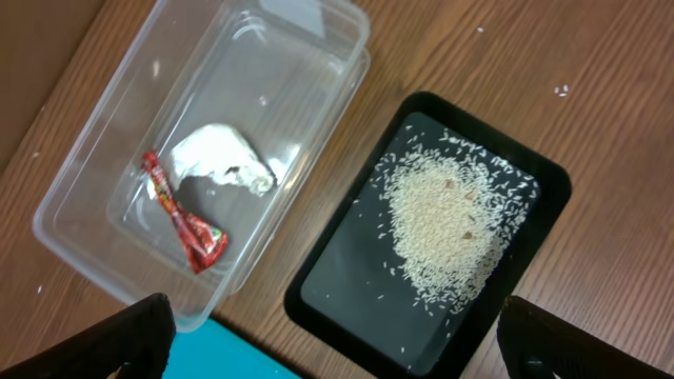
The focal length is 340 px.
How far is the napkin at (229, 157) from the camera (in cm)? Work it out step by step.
Actual size ≈ 9.8 cm
Edge pixels: (171, 150), (261, 162)
Size in pixels = √((261 − 171)² + (162 − 150)²) = 91 px
Depth = focal length × actual size ÷ size in pixels = 340 × 9.8 ÷ 91 = 36.6 cm
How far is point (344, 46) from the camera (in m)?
0.358
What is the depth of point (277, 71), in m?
0.393
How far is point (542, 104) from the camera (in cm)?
36.9
